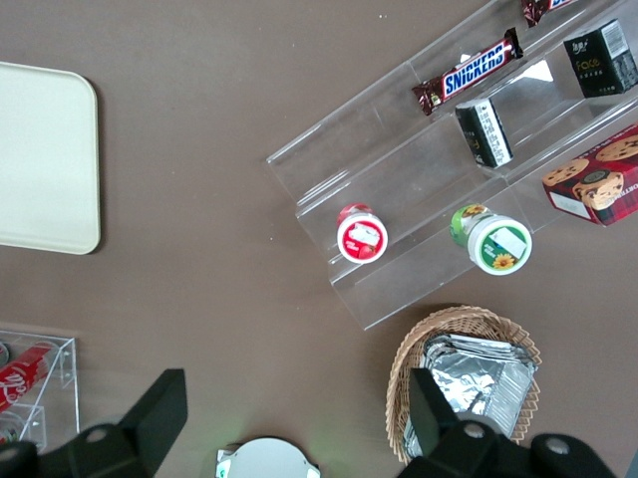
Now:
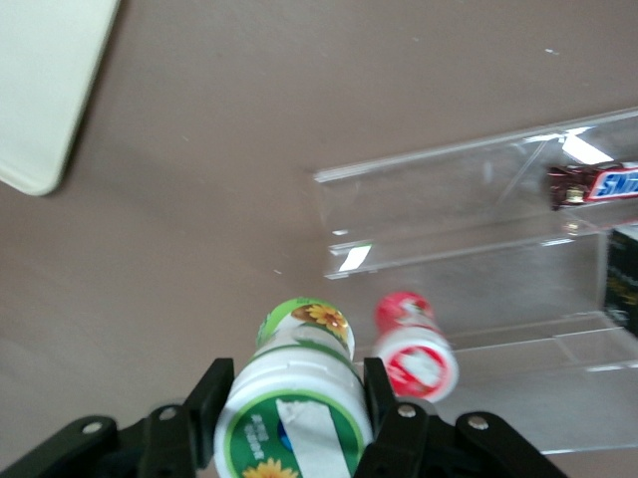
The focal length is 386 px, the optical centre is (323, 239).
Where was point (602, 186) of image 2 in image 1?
[447, 86]
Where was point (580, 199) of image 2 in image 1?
[439, 101]
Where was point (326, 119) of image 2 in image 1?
[258, 120]
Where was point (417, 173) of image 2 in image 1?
[333, 130]
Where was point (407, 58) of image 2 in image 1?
[292, 59]
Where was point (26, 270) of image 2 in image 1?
[100, 312]
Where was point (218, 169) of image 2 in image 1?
[202, 184]
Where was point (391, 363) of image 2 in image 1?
[344, 240]
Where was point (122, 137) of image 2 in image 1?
[130, 190]
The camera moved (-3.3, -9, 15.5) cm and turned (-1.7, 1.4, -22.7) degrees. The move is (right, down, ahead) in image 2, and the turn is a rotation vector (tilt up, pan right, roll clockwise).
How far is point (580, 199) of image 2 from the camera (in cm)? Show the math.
In image 1: (439, 101)
Lens distortion: small
Corrected for the turn = (439, 101) rotated by (1.7, -1.4, 22.7) degrees = (476, 143)
Parallax in x = 476 - 580 = -104 px
Pixels from centre = 476 - 323 = 153 px
Depth = (focal length * move right - pixels from centre * move ahead) / parallax = (386 * (-3.3) - 153 * 15.5) / (-104) = (-1273.8 - 2371.5) / (-104) = -3645.3 / (-104) = 35.1 cm
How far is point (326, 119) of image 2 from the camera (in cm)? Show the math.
In image 1: (258, 120)
Lens distortion: small
Corrected for the turn = (258, 120) rotated by (1.7, -1.4, 22.7) degrees = (302, 89)
Parallax in y = 89 - 119 = -30 px
Pixels from centre = 89 - 239 = -150 px
Depth = (focal length * move down - pixels from centre * move ahead) / parallax = (386 * (-9) - (-150) * 15.5) / (-30) = (-3474 - (-2325)) / (-30) = -1149 / (-30) = 38.3 cm
